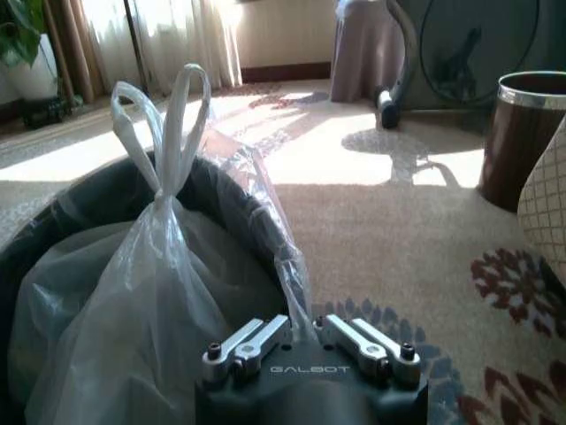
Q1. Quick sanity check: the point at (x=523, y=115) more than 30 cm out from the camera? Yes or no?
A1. Yes

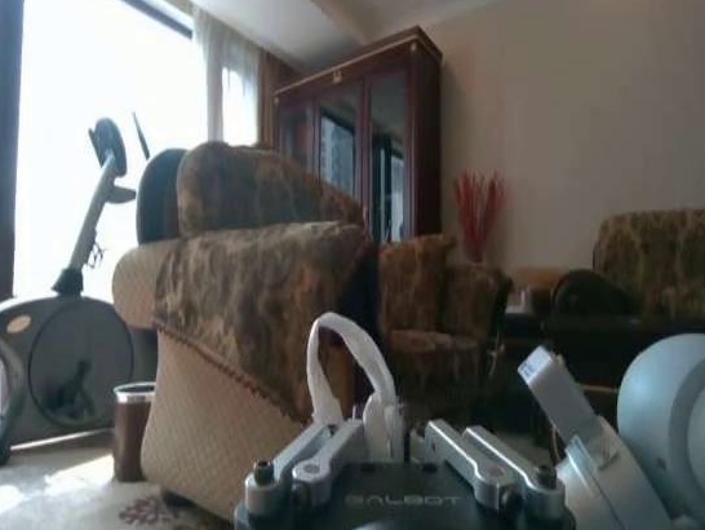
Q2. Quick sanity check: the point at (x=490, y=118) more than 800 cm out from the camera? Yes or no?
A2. No

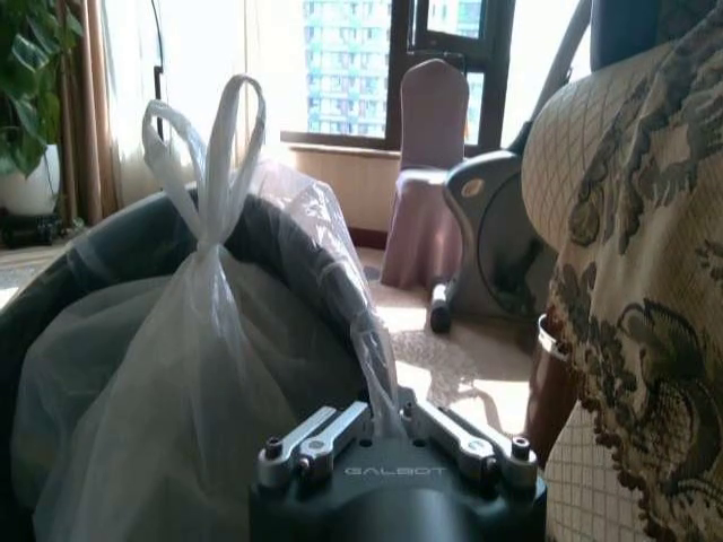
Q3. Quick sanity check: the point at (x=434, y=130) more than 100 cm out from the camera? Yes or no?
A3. Yes

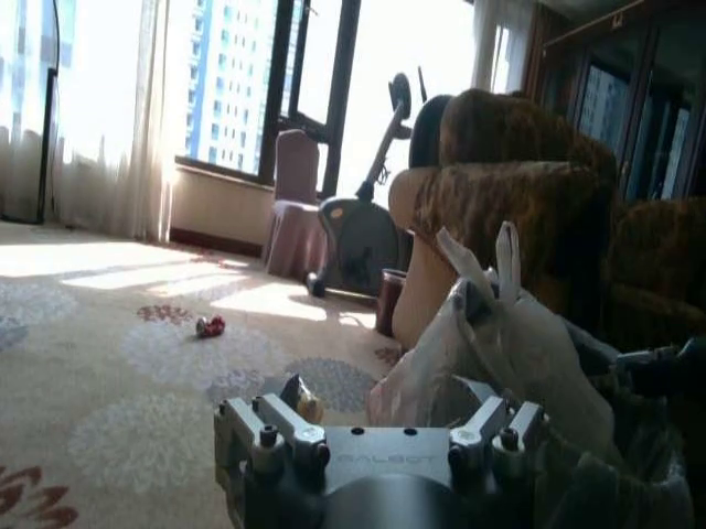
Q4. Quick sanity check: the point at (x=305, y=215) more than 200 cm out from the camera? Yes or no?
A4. Yes

